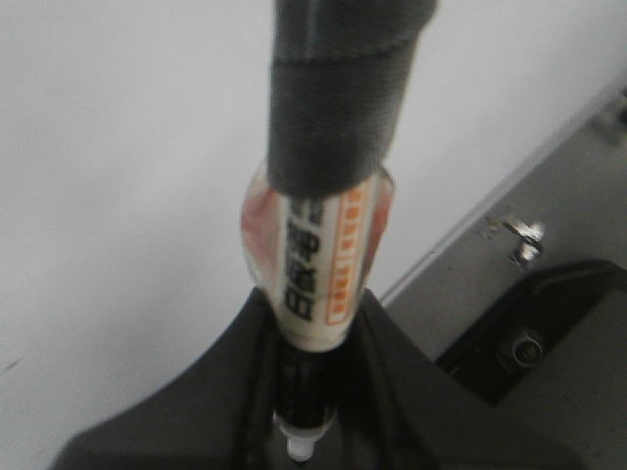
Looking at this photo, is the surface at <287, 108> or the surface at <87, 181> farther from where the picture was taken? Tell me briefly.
The surface at <87, 181>, by depth.
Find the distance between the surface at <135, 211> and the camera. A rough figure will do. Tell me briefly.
Looks like 235 mm.
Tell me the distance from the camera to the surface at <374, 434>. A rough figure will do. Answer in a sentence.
That's 79 mm.
